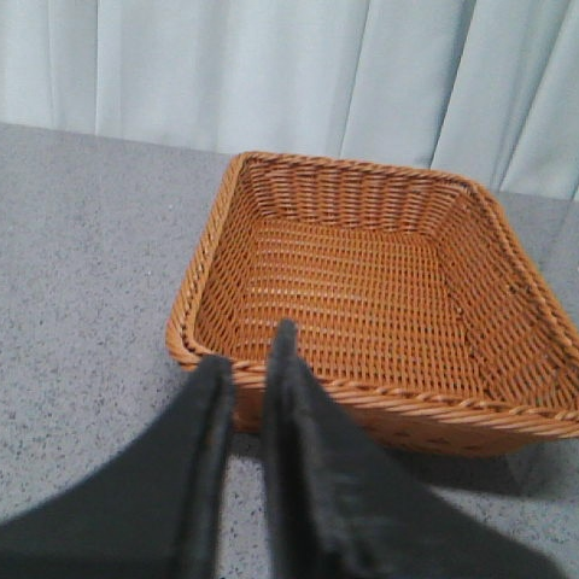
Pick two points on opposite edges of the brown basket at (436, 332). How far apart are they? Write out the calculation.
Real size ≈ 24.3 cm
Edge pixels: (184, 282), (575, 328)
Apparent size = √((575 - 184)² + (328 - 282)²) = 394 px
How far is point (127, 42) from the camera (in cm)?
70.7
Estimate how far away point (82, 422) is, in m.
0.346
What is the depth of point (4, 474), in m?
0.309
